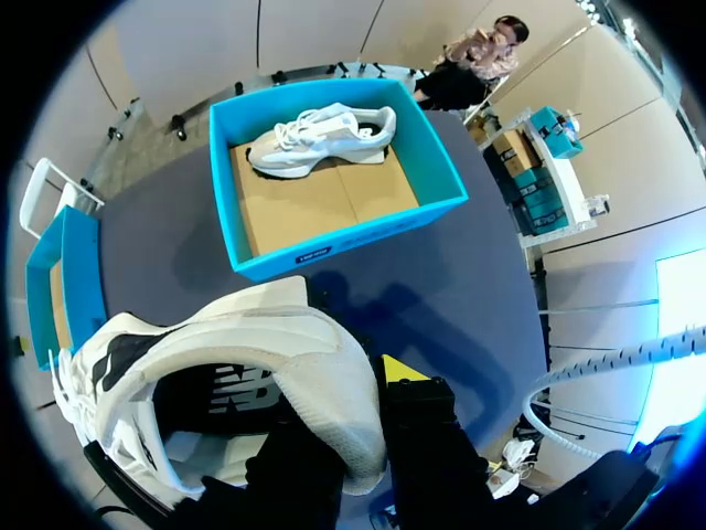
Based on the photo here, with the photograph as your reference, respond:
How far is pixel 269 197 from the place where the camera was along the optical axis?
39.1 centimetres

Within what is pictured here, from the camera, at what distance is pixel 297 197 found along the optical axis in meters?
0.408

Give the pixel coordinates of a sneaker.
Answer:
[222, 375]

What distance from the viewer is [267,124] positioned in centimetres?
36.1

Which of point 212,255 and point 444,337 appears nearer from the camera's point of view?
point 212,255

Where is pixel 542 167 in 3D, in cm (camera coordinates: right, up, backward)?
(119.4, 71.7, -114.5)

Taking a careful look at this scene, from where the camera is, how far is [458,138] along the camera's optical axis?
1.873 ft

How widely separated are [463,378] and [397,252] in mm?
332

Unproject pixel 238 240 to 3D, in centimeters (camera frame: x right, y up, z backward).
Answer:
(-18.2, 4.4, -28.8)

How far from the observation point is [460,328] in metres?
0.480

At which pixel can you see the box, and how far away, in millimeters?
(341, 237), 297 millimeters

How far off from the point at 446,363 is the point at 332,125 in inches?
20.72

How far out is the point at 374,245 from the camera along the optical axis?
445 millimetres

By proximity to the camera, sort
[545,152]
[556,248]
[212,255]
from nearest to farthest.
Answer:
[212,255] < [545,152] < [556,248]

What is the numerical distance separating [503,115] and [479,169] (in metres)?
1.955

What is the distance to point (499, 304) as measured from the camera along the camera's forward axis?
52.6 centimetres

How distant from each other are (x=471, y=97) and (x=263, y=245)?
1.515m

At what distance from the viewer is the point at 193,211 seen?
0.347m

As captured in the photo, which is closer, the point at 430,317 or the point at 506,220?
the point at 430,317
